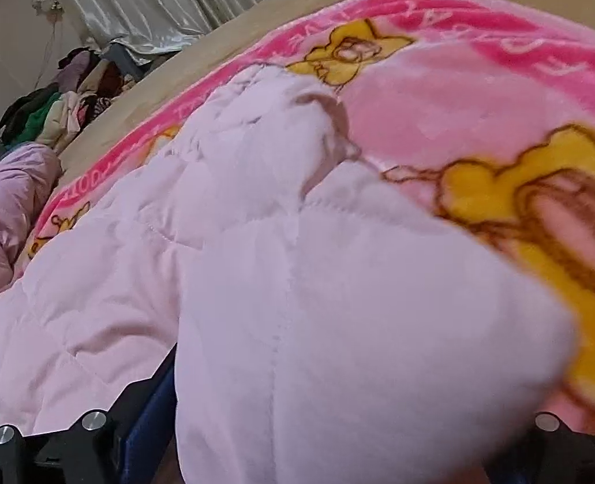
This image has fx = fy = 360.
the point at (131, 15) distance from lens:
200 centimeters
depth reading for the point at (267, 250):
9 centimeters
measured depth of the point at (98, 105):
176 centimeters
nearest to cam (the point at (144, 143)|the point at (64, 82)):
the point at (144, 143)
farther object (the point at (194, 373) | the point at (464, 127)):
the point at (464, 127)
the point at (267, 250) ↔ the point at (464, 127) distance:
20 centimeters
